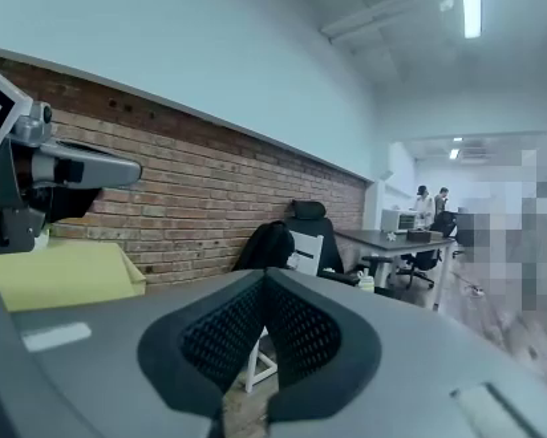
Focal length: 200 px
What distance separates the spot at (130, 215) from the camera? In cm, please. Answer in a sentence.
=> From the lens, the spot at (130, 215) is about 82.2 centimetres away.
In terms of distance from the camera, by what margin does the spot at (343, 170) exceed the spot at (120, 145)? In cm, please. Answer in a sentence.
=> The depth gap between the spot at (120, 145) and the farther spot at (343, 170) is 138.4 centimetres.
Does the gap between the lens and the spot at (380, 61) exceed 80 centimetres? Reply YES or NO.
=> YES
Figure out whether the spot at (140, 215) or the spot at (104, 274) is nearer the camera. Answer in a sentence.
=> Between the spot at (104, 274) and the spot at (140, 215), the one that comes first in depth is the spot at (104, 274).
What's the range from the camera to the spot at (251, 161)? In cm, please. Answer in a sentence.
=> The spot at (251, 161) lies at roughly 128.2 centimetres from the camera.
What distance separates the spot at (104, 274) from the spot at (140, 215)? In cm, please. Answer in a sentence.
=> Between the spot at (104, 274) and the spot at (140, 215), the distance is 38.3 centimetres.
